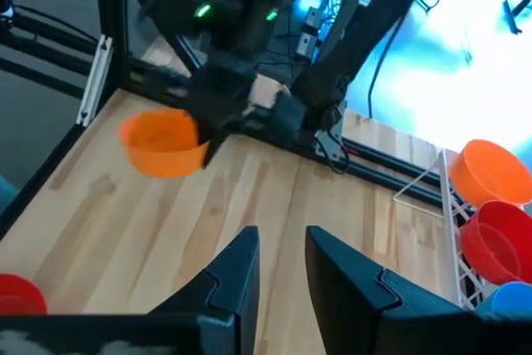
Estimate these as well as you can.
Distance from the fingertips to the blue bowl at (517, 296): 43 cm.
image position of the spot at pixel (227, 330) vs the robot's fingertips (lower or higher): Lower.
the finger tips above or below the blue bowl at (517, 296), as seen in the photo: Above.
